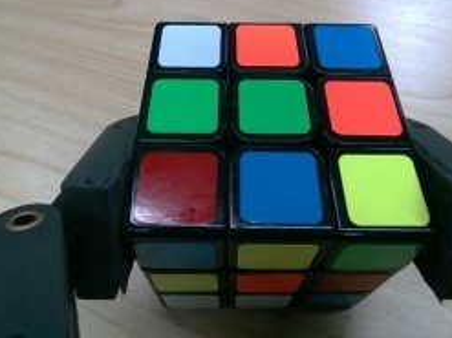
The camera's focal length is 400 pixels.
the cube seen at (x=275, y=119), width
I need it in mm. 50 mm wide.
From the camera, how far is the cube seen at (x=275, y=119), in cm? Roughly 7.5 cm.
